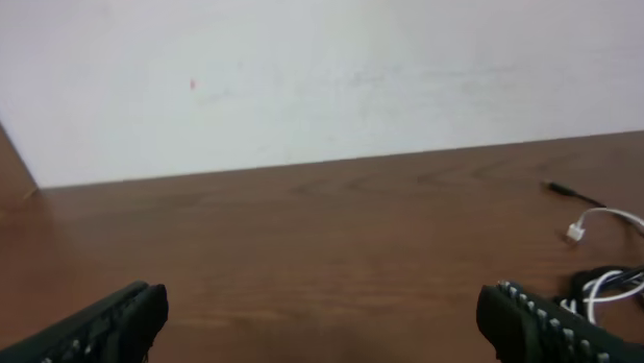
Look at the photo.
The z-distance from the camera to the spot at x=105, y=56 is 21.4 inches.
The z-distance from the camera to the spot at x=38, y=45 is 21.0 inches.
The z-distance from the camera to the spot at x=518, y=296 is 3.3 inches.
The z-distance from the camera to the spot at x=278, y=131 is 24.1 inches.
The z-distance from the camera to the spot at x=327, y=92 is 22.9 inches.
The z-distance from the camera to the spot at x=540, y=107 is 24.0 inches.
